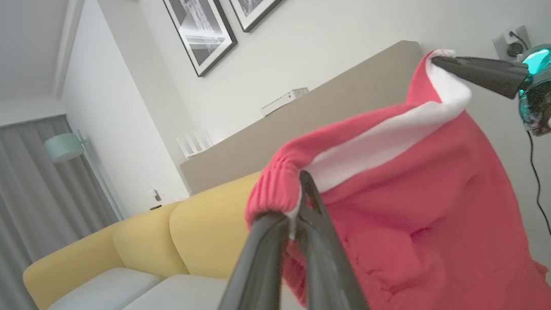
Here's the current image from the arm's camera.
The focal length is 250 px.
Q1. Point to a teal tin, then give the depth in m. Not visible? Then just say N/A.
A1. N/A

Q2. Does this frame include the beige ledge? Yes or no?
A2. Yes.

